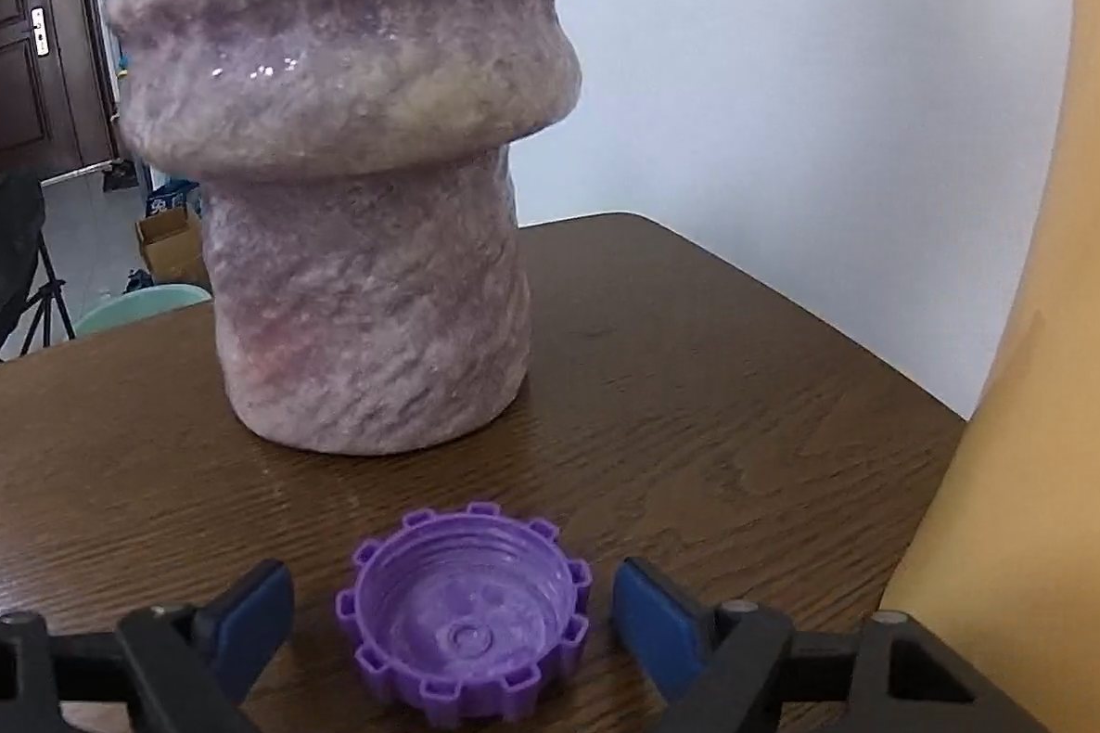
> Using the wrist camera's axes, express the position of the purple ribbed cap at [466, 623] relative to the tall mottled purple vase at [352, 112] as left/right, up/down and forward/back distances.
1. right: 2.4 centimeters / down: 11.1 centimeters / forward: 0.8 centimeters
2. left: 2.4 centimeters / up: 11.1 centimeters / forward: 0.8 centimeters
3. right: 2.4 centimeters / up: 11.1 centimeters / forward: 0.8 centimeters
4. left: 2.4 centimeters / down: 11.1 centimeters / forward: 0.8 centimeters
1
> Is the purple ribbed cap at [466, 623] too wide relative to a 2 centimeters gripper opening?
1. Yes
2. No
1
